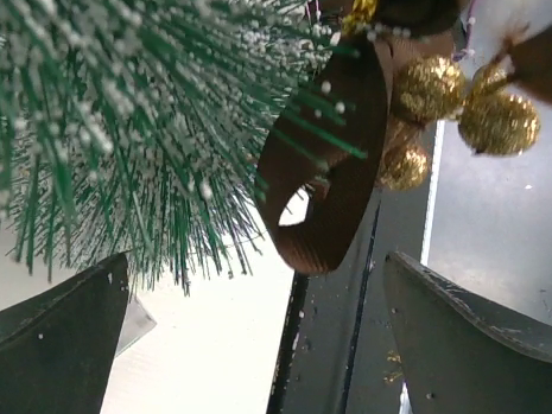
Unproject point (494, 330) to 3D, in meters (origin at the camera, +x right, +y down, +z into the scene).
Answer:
(0.041, 0.023, 0.087)

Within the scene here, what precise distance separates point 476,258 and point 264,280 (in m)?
0.251

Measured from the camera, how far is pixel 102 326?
0.406 feet

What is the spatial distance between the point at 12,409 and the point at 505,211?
0.566m

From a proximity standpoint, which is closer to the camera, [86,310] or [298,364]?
[86,310]

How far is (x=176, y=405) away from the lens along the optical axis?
369mm

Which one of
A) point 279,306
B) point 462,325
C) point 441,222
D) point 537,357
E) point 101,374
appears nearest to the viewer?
point 537,357

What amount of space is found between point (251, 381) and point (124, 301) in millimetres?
278

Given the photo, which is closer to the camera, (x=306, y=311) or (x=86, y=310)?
(x=86, y=310)

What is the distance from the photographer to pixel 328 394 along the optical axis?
416 millimetres

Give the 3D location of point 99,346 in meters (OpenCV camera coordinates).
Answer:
(-0.047, 0.037, 0.121)

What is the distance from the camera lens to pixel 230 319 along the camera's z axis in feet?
1.320

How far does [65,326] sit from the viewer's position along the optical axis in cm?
10.0

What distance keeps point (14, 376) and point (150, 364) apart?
1.014ft

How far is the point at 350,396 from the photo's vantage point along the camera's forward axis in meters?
0.424

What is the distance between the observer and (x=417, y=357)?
0.123 m

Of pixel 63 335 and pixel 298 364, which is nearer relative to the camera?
pixel 63 335

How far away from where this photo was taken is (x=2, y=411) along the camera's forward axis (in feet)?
0.249

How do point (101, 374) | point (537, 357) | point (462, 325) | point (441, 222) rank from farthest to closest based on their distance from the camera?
point (441, 222) → point (101, 374) → point (462, 325) → point (537, 357)

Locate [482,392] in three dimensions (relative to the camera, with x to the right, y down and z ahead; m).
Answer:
(0.038, 0.034, 0.087)

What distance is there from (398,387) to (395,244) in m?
0.138

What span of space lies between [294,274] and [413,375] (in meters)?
0.311

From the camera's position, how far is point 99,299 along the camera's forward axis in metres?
0.120
